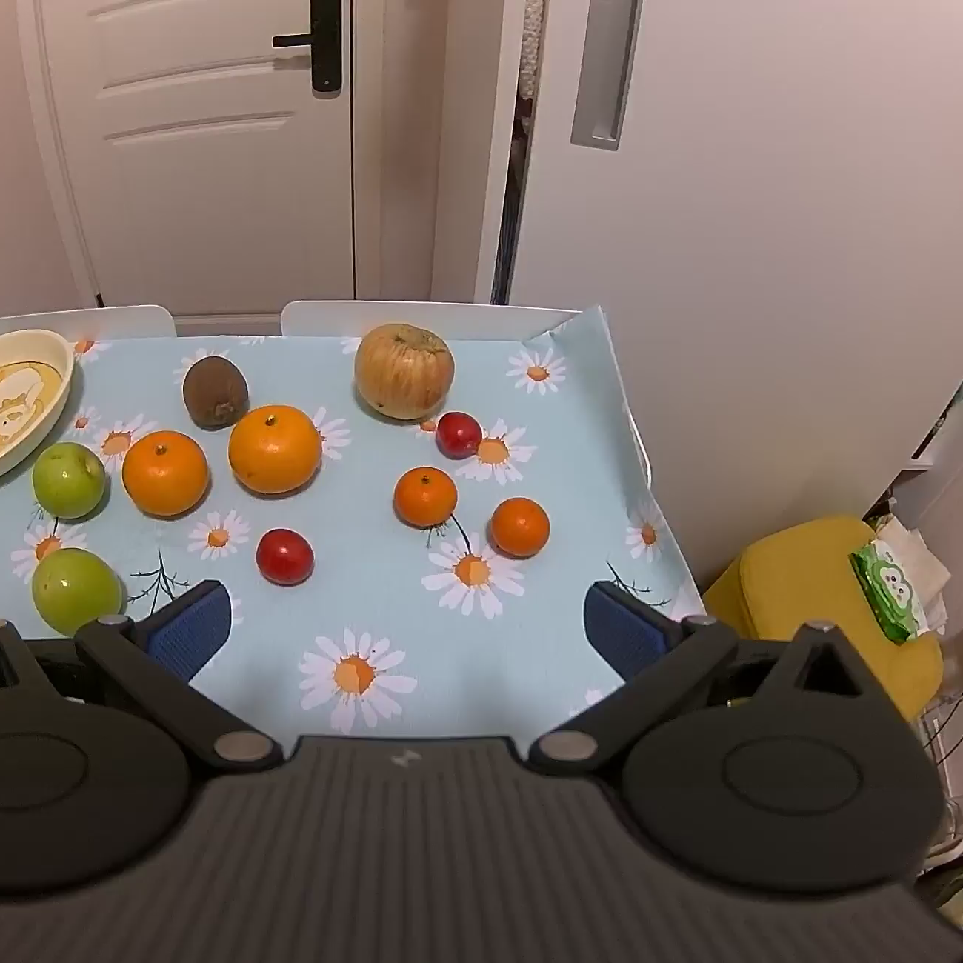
| the large apple at column 69, row 476 or the kiwi at column 212, row 386 farther away | the kiwi |
| true width of the red fruit at column 283, row 553 | 3.4cm |
| the red fruit at column 283, row 553 or the yellow stool at column 793, row 576 in front | the red fruit |
